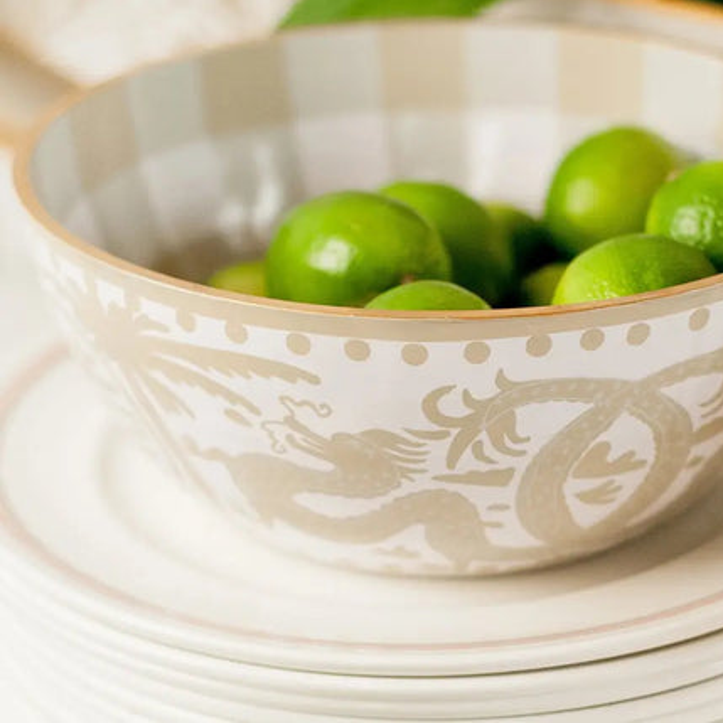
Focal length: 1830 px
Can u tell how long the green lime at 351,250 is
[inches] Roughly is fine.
roughly 2 inches

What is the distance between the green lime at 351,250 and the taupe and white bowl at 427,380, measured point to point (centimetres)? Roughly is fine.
roughly 8 centimetres

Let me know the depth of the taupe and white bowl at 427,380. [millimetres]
roughly 486 millimetres

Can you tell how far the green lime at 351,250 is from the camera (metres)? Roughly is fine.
roughly 0.56 metres

